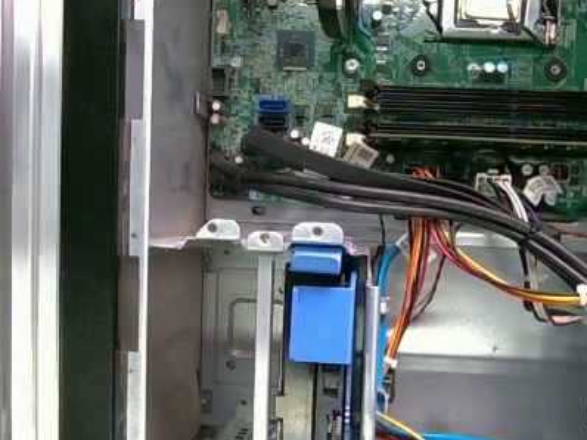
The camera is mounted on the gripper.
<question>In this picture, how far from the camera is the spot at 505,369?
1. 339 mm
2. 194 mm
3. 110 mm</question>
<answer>1</answer>
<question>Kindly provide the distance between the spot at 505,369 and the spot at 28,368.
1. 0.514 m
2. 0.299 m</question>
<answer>2</answer>
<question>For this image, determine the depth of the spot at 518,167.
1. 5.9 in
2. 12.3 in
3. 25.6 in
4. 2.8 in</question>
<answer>2</answer>
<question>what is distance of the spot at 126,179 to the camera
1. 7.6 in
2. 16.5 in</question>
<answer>1</answer>
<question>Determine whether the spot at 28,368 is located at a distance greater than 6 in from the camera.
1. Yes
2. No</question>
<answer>1</answer>
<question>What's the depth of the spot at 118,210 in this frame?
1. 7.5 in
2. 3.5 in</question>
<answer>1</answer>
